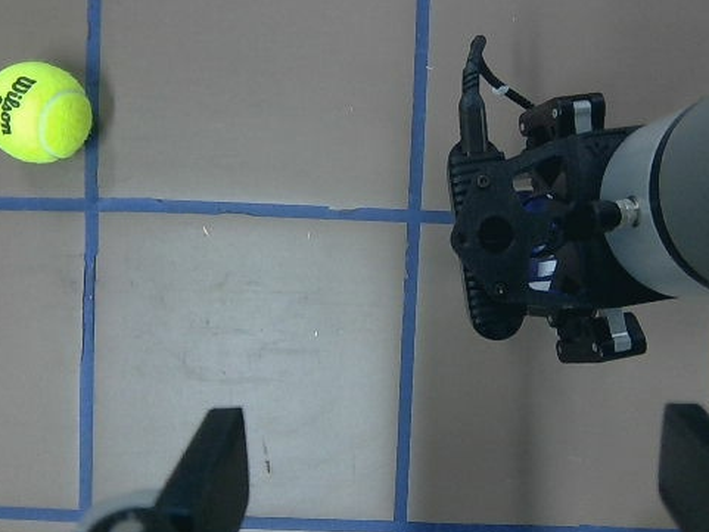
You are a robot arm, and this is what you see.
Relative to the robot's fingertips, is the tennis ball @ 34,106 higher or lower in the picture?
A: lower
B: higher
B
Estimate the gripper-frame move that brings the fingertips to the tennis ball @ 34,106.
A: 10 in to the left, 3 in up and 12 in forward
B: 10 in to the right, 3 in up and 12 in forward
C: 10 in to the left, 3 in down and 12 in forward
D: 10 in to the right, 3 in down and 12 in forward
A
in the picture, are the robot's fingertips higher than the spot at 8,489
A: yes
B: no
A
